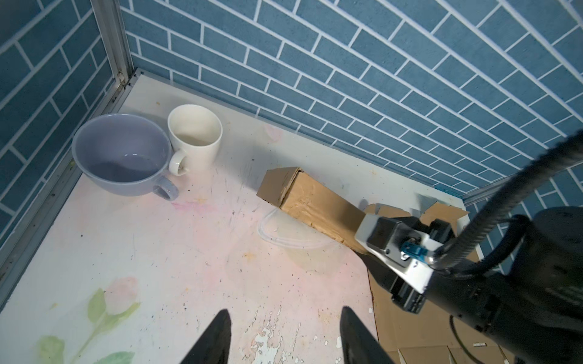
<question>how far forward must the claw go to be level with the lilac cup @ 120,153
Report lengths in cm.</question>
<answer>About 28.6 centimeters.</answer>
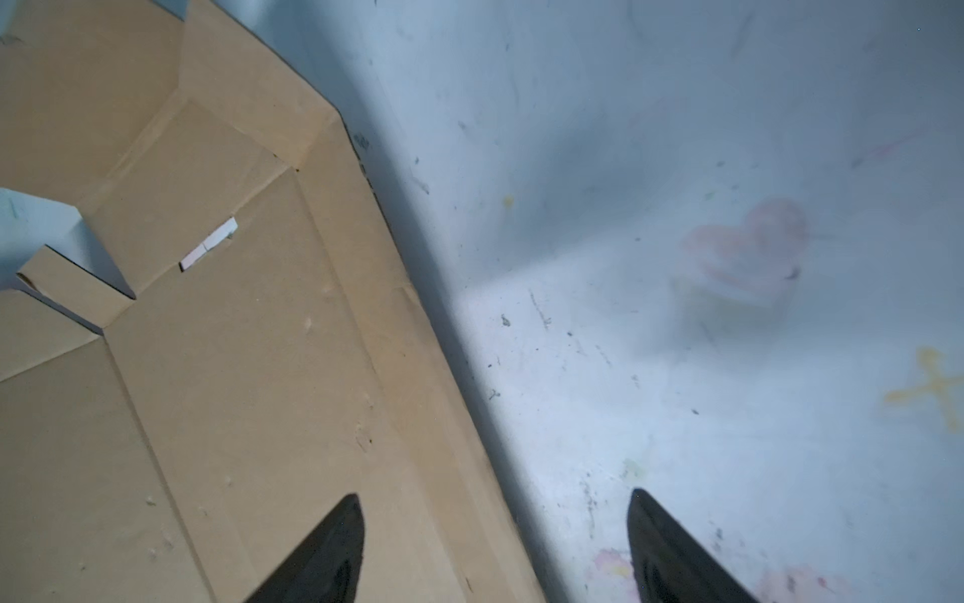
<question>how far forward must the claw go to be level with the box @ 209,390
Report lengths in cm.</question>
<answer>About 10.8 centimeters.</answer>
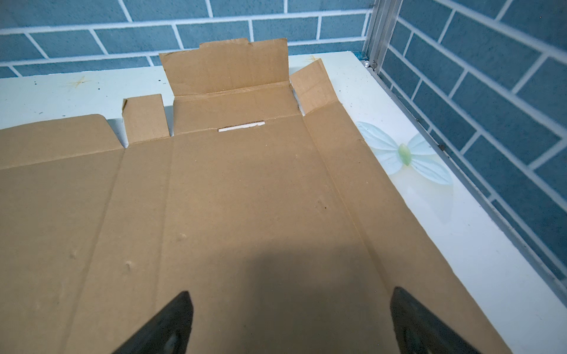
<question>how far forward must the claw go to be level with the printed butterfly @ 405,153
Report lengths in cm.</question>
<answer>About 15.5 centimeters.</answer>
